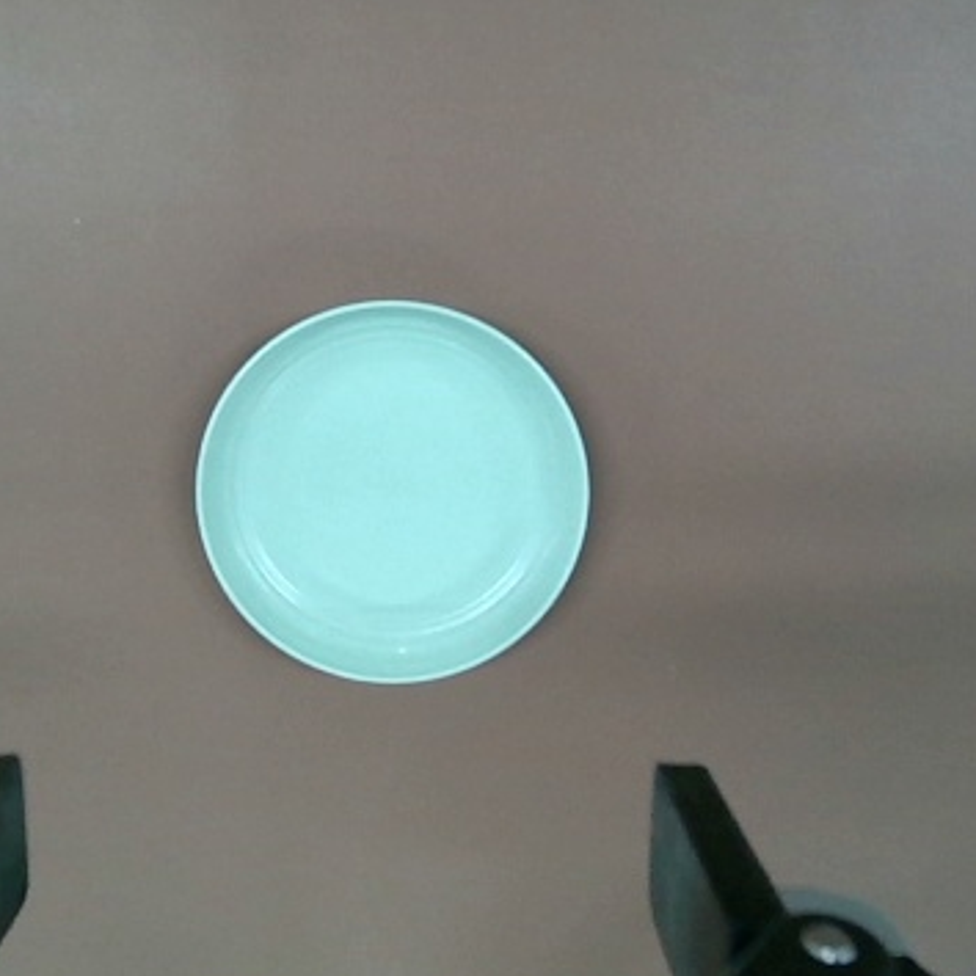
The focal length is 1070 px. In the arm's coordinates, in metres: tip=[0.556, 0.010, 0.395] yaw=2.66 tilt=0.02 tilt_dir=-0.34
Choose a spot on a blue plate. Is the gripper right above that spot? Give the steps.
Blue plate: pixel (395, 464)
Where the gripper would land: (402, 424)
Error right in the image: about -0.004 m
Error up in the image: about -0.021 m
Image right, in the arm's axes = (cos(yaw), sin(yaw)) = (cos(2.66), sin(2.66)) = (-0.886, 0.463)
Image up, in the arm's axes = (-sin(yaw), cos(yaw)) = (-0.463, -0.886)
Move = error right * image right + error up * image up = -0.004 * (-0.886, 0.463) + (-0.021) * (-0.463, -0.886) = (0.013, 0.017) m
Target = tip + move = (0.556, 0.010) + (0.013, 0.017) = (0.569, 0.027) m
Length of the move = sqrt(0.013^2 + 0.017^2) = 0.021 m
Lined up (within 0.02 m)? 0.021 >= 0.02, so no
